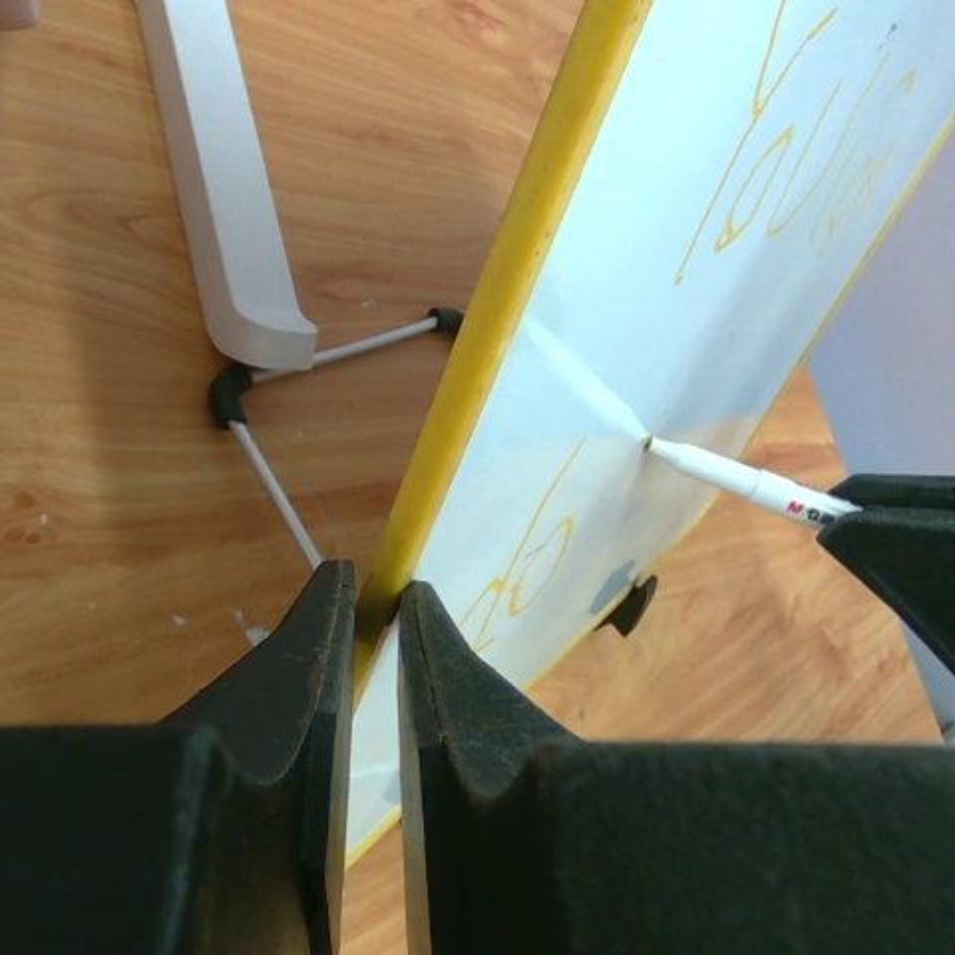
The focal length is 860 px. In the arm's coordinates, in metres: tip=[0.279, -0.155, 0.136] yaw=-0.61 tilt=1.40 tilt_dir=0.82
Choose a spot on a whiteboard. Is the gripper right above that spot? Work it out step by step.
Whiteboard: at (778, 108)
Where the gripper would land: (83, 710)
Gap right in the picture ≈ 0.033 m
Gap up in the picture ≈ 0.083 m
Picture right, in the arm's axes = (cos(yaw), sin(yaw)) = (cos(-0.61), sin(-0.61)) = (0.820, -0.573)
Picture up, in the arm's axes = (-sin(yaw), cos(yaw)) = (0.573, 0.820)
Move = gap right · picture right + gap up · picture up = 0.033 · (0.820, -0.573) + 0.083 · (0.573, 0.820) = (0.075, 0.049) m
Goal = tip + move = (0.279, -0.155) + (0.075, 0.049) = (0.354, -0.106) m
Length of the move = √(0.075² + 0.049²) = 0.090 m
Lined up (within 0.02 m)? 0.090 ≥ 0.02, so no
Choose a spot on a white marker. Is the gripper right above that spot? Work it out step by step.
White marker: at (766, 488)
Where the gripper would land: (83, 710)
Gap right in the picture ≈ 0.117 m
Gap up in the picture ≈ 0.055 m
Picture right, in the arm's axes = (cos(yaw), sin(yaw)) = (cos(-0.61), sin(-0.61)) = (0.820, -0.573)
Picture up, in the arm's axes = (-sin(yaw), cos(yaw)) = (0.573, 0.820)
Move = gap right · picture right + gap up · picture up = 0.117 · (0.820, -0.573) + 0.055 · (0.573, 0.820) = (0.127, -0.022) m
Goal = tip + move = (0.279, -0.155) + (0.127, -0.022) = (0.406, -0.177) m
Length of the move = √(0.127² + (-0.022)²) = 0.129 m
Lined up (within 0.02 m)? 0.129 ≥ 0.02, so no
